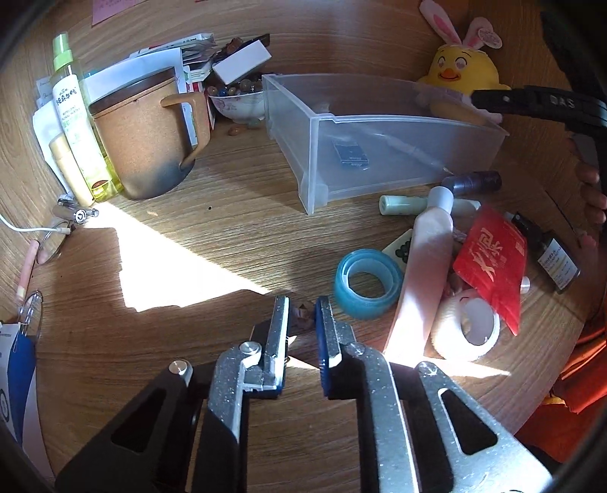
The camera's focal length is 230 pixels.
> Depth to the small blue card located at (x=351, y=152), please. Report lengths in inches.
5.7 in
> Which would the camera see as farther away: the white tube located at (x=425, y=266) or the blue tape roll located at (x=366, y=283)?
The blue tape roll
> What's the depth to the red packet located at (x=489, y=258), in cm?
10.9 cm
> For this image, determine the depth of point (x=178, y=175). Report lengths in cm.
19.4 cm
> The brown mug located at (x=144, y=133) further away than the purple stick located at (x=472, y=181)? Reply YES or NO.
NO
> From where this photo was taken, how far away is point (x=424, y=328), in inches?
4.1 in
